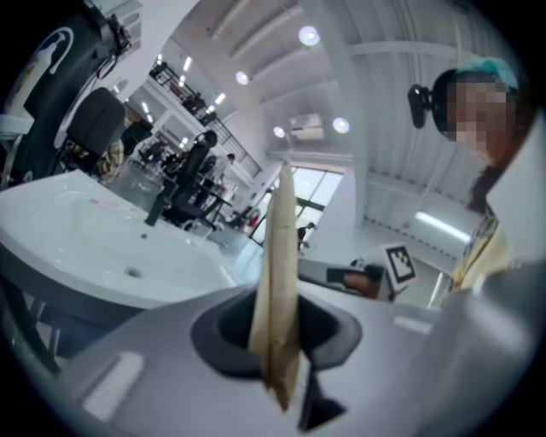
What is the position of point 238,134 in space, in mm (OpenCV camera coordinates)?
(-1728, -4060, 5402)

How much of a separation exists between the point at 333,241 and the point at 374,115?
3.143 m

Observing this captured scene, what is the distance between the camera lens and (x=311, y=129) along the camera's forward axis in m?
4.210

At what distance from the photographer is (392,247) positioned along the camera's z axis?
144 mm

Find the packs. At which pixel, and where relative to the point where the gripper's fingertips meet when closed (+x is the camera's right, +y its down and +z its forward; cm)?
(279, 274), offset (-0.5, -1.7, -3.0)

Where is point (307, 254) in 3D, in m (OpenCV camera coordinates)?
(0.994, 1.085, 3.714)

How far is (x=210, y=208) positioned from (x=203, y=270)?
0.772 metres

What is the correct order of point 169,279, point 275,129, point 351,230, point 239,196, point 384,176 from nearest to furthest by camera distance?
point 169,279 → point 384,176 → point 351,230 → point 275,129 → point 239,196

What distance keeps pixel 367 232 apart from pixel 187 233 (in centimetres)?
396.4

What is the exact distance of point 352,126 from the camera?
120.6 cm

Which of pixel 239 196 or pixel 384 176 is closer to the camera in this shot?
pixel 384 176

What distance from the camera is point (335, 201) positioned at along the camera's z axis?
4.023 m

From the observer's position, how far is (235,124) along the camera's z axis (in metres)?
5.143

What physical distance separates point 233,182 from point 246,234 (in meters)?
2.944

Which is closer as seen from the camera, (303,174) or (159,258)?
(159,258)

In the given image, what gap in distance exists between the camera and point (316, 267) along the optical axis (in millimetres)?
156

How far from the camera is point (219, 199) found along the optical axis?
1034 millimetres

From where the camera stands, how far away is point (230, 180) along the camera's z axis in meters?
6.311
